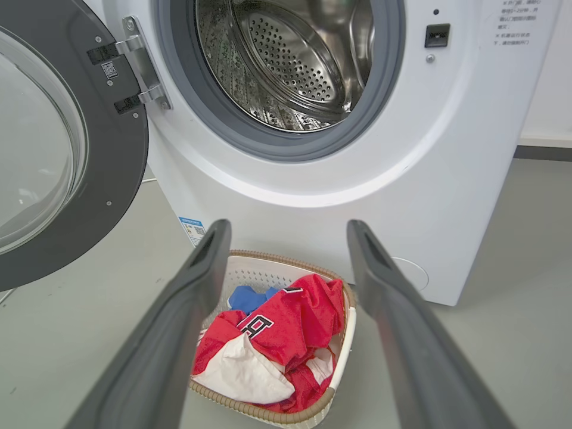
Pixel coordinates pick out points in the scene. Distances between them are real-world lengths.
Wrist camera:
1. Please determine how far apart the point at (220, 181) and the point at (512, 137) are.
around 441 millimetres
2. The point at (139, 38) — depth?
around 430 millimetres
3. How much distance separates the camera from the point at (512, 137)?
around 318 millimetres
